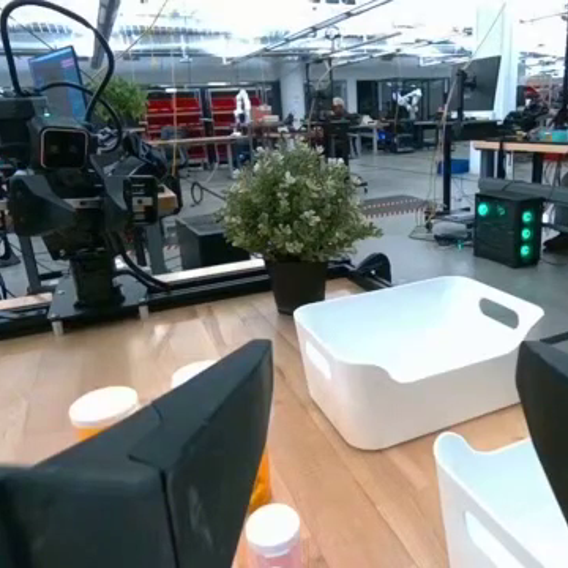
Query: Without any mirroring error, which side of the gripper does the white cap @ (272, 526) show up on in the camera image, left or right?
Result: Left.
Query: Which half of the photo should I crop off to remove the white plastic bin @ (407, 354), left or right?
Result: Right.
